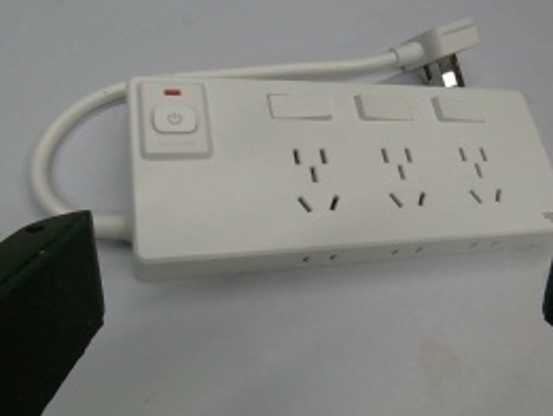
From where this photo was taken, how far away is the strip at pixel column 331, row 177 in mm? Return JSON. Answer: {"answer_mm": 202}
Give me the depth of pixel column 530, row 317. [mm] Return JSON. Answer: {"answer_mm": 227}
Estimate how far the strip at pixel column 331, row 177 lies from pixel column 530, row 317 in the physical scene. [mm] Return JSON. Answer: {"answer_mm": 128}
Is pixel column 382, row 100 at less than 350 mm from the camera? Return JSON. Answer: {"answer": true}
In this picture, how far from the camera is pixel column 268, row 202 in mm? Return JSON. Answer: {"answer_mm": 192}
From this vantage point, how far off is pixel column 143, row 342 in mm? Return JSON. Answer: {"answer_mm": 183}
